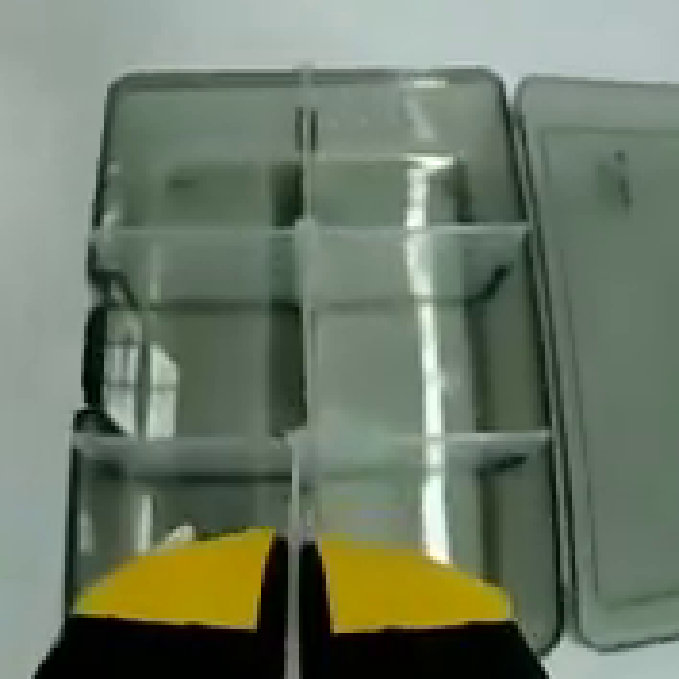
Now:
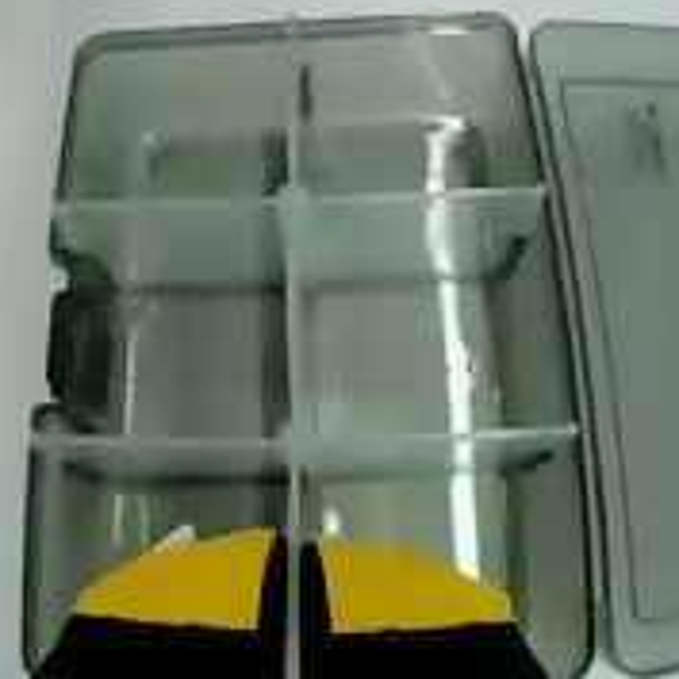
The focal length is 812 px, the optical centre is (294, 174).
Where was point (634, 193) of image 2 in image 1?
[604, 229]
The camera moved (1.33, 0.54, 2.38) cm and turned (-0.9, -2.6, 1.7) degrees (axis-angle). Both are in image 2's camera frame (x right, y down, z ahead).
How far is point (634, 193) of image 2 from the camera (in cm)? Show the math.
In image 1: (604, 229)
Lens distortion: too large to triangulate
Depth: about 19.9 cm
